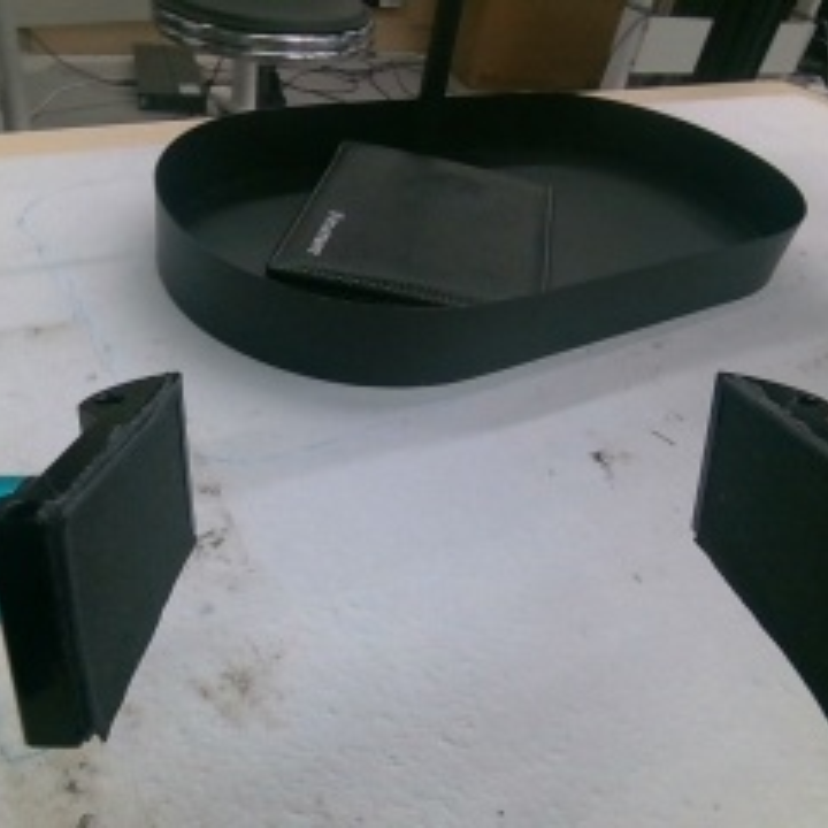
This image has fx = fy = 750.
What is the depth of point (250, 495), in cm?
19.6
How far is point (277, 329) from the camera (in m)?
0.226
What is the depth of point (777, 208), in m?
0.346
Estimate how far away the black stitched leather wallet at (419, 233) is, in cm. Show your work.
Real size: about 9.3 cm
Endpoints: (306, 209), (546, 261)
Apparent size = sqrt((546 - 306)^2 + (261 - 209)^2) = 246 px
Distance = focal length * real size / apparent size = 750 * 9.3 / 246 = 28.4 cm
